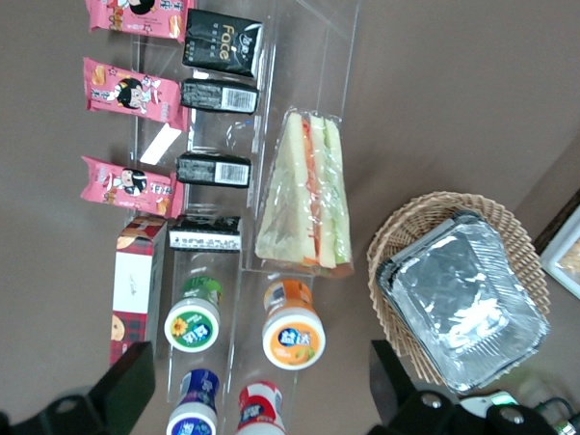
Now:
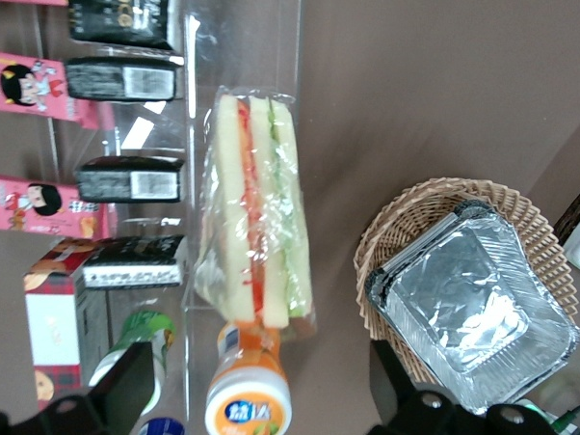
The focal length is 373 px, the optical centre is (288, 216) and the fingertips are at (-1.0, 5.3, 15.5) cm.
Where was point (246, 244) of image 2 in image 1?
[310, 212]
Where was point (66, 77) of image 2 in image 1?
[181, 91]
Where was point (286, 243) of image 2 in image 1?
[335, 215]
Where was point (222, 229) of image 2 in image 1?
[293, 201]
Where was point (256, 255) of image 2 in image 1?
[316, 220]
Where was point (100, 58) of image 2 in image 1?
[207, 80]
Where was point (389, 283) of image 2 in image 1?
[396, 270]
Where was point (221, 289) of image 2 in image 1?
[291, 241]
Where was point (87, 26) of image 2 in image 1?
[196, 57]
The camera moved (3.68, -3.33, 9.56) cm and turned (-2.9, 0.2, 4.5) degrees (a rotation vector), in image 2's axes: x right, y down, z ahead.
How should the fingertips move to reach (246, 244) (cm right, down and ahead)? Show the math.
Match in image 1: (310, 212)
Lens distortion: small
Without the rotation = (310, 212) rotated by (2.9, -0.2, -4.5) degrees = (308, 191)
Shift in x = 308 − 246 = 62 px
Pixels from centre = 308 − 288 = 20 px
Depth = (focal length × move right − pixels from centre × move ahead) / shift = (373 × 3.68 − 20 × 9.56) / 62 = (1372.64 − 191.2) / 62 = 1181.44 / 62 = 19.1 cm
Right of the camera = (x − centre x) × depth / focal length = (246 − 288) × 19.1 / 373 = -2.2 cm
Down from the camera = (y − centre y) × depth / focal length = (244 − 216) × 19.1 / 373 = 1.4 cm
From the fingertips = (right, down, depth) − fingertips = (-2.2, 1.4, 19.1) − (-1.0, 5.3, 15.5) = (-1.2, -3.9, 3.6) cm
If I closed now, would that point be between the fingertips? no
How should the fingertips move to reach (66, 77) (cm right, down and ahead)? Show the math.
Match in image 1: (181, 91)
Lens distortion: small
Without the rotation = (181, 91) rotated by (2.9, -0.2, -4.5) degrees = (167, 79)
Shift in x = 167 − 66 = 101 px
Pixels from centre = 167 − 288 = -121 px
Depth = (focal length × move right − pixels from centre × move ahead) / shift = (373 × 3.68 − (-121) × 9.56) / 101 = (1372.64 − (-1156.76)) / 101 = 2529.4 / 101 = 25.0 cm
Right of the camera ≈ -15.1 cm
Down from the camera ≈ -9.4 cm
From the fingertips = (right, down, depth) − fingertips = (-15.1, -9.4, 25.0) − (-1.0, 5.3, 15.5) = (-14.1, -14.7, 9.5) cm
If I closed now, would that point be between the fingertips? no
